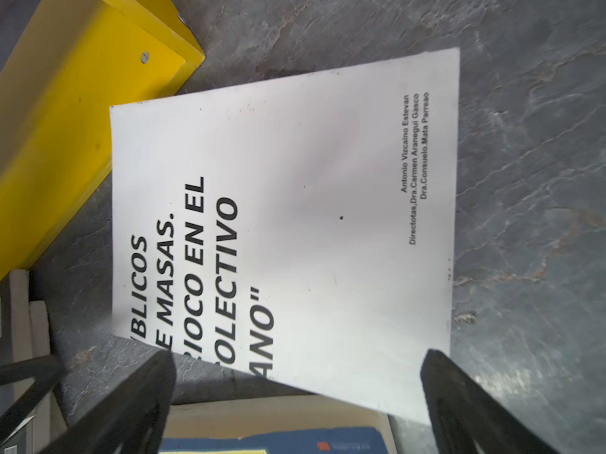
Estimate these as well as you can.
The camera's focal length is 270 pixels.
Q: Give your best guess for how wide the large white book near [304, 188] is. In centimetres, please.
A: That'd be about 15.4 centimetres.
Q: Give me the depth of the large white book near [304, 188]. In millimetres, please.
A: Depth: 141 millimetres.
